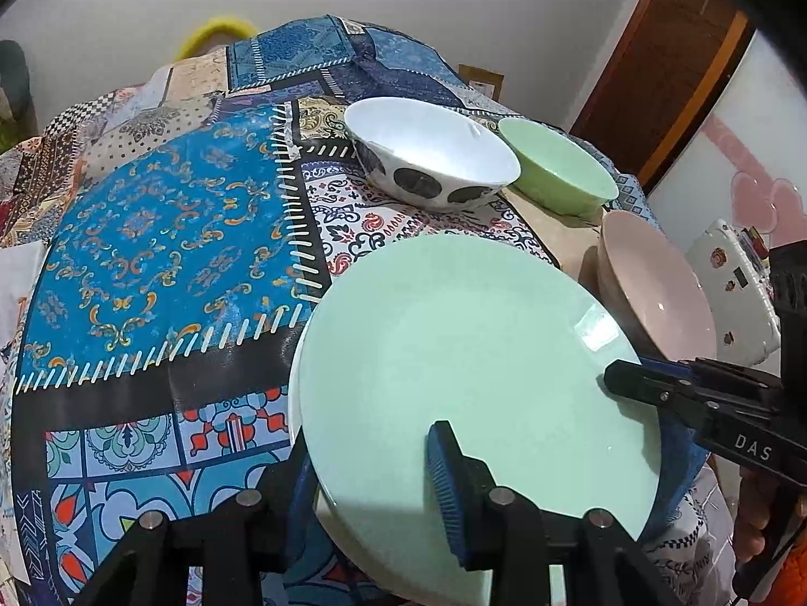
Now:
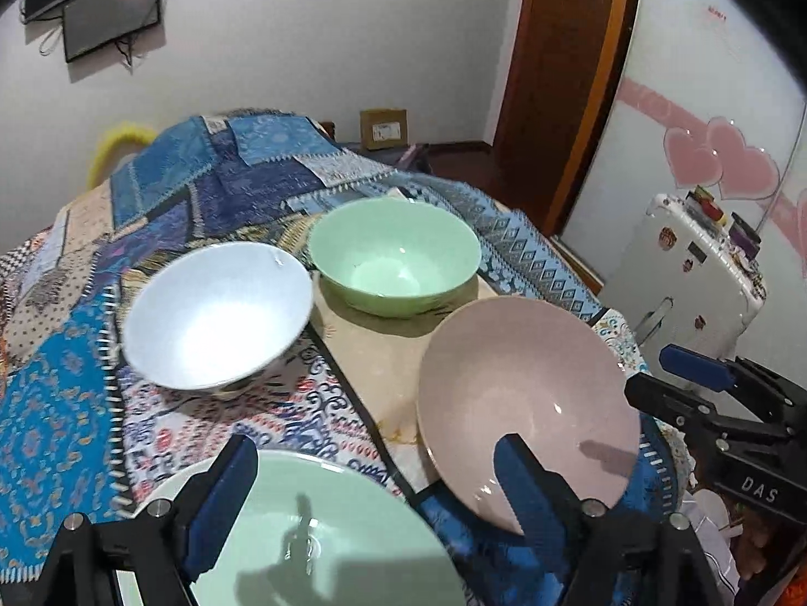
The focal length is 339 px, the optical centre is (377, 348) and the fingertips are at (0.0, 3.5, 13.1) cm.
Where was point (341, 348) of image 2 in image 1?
[524, 211]
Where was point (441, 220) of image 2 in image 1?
[585, 157]
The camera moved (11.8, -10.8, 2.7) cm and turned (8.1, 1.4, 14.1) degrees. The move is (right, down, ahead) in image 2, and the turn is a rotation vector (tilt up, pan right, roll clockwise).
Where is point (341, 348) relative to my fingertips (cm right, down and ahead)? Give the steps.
Same point in image 1: (524, 211)
Lens distortion: too large to triangulate
Depth by eye ≈ 24.7 cm
Right of the camera = (x − centre x) × depth ÷ focal length = (341 − 377) × 24.7 ÷ 339 = -2.6 cm
Down from the camera = (y − centre y) × depth ÷ focal length = (348 − 348) × 24.7 ÷ 339 = 0.0 cm
From the fingertips = (right, down, depth) − fingertips = (-2.6, 0.0, 24.7) − (0.0, 3.5, 13.1) = (-2.6, -3.5, 11.6) cm
If I closed now, would that point be between the fingertips? no
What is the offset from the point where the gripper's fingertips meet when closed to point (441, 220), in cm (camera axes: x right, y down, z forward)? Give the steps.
Same point in image 1: (585, 157)
Lens distortion: too large to triangulate
Depth by eye ≈ 30.3 cm
Right of the camera ≈ 6.1 cm
Down from the camera ≈ -12.2 cm
From the fingertips = (right, down, depth) − fingertips = (6.1, -12.2, 30.3) − (0.0, 3.5, 13.1) = (6.1, -15.7, 17.2) cm
If I closed now, would that point be between the fingertips? no
